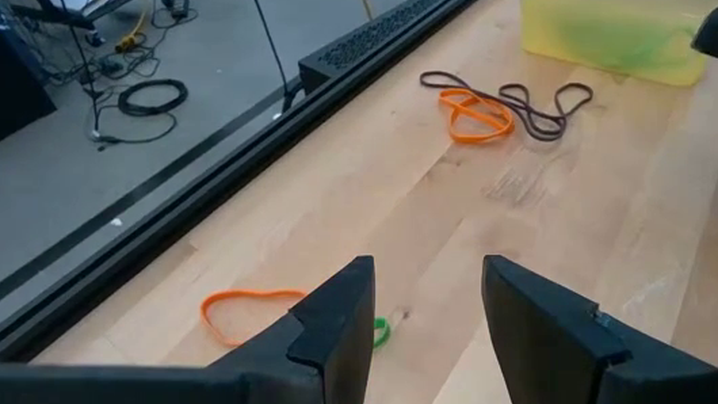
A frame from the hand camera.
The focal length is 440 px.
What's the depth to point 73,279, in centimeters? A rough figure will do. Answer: Its depth is about 29 cm.
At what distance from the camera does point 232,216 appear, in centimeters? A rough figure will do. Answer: Its depth is about 33 cm.
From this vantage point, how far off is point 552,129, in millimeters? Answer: Approximately 363 mm.
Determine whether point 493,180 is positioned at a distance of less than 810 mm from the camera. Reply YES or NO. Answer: YES
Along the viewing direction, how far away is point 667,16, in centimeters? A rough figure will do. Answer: About 36 cm from the camera.
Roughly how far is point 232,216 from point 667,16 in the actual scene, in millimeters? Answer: Roughly 401 mm in a straight line.
